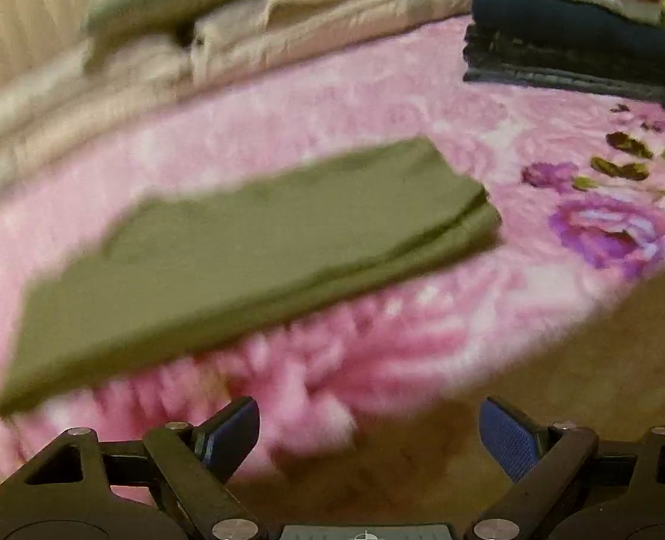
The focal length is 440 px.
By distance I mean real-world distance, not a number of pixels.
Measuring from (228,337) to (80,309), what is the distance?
6.28 inches

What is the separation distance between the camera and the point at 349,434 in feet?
0.748

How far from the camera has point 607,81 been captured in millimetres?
447

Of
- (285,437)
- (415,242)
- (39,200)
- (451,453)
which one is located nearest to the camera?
(285,437)

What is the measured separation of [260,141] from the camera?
54.5 cm

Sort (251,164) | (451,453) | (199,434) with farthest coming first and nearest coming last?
(251,164)
(451,453)
(199,434)

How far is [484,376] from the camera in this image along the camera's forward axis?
23.5cm

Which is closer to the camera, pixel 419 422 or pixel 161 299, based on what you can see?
pixel 419 422

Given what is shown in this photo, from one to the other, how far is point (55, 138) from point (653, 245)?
0.933 metres

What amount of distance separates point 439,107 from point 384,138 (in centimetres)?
10.0

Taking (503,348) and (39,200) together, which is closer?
(503,348)

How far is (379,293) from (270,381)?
0.092 m

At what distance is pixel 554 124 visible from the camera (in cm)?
42.3

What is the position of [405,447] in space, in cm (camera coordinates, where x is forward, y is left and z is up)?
(24.8, -4.3, -10.6)

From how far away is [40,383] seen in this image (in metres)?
0.279

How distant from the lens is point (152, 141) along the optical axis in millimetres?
682

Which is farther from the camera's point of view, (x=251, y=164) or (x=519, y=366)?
(x=251, y=164)

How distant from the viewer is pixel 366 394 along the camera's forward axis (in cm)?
23.8

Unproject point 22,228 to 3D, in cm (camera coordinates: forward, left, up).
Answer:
(59.8, 50.8, 7.4)

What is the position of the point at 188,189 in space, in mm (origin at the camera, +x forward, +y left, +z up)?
(497, 169, 95)

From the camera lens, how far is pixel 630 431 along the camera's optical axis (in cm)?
35.3

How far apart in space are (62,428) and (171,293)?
0.135 metres

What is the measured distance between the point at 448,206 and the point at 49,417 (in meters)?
0.340
